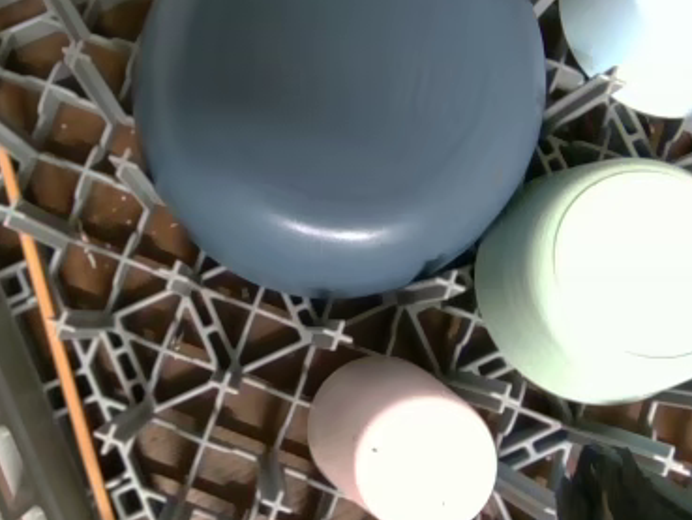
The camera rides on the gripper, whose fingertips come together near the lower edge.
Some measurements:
### What is the separation between the fingertips and the grey rack seen at <255, 509>?
A: 25.7 centimetres B: 11.1 centimetres C: 16.9 centimetres
A

